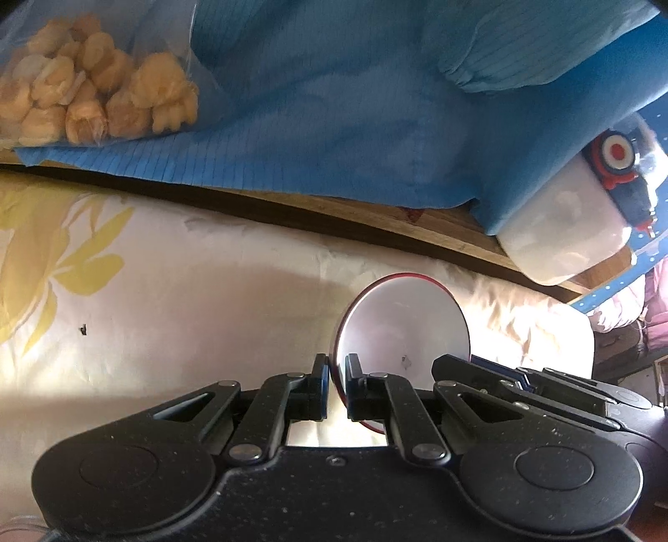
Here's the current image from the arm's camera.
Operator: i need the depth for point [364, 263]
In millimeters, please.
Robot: ~204 millimeters
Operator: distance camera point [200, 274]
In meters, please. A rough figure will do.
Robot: ~0.16 meters
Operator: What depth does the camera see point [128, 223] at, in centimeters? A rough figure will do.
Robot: ~15 centimeters
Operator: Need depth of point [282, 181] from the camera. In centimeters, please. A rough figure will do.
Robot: ~16 centimeters
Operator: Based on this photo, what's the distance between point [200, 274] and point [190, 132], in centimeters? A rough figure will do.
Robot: ~8 centimeters
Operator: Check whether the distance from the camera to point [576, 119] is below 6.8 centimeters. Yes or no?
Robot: No
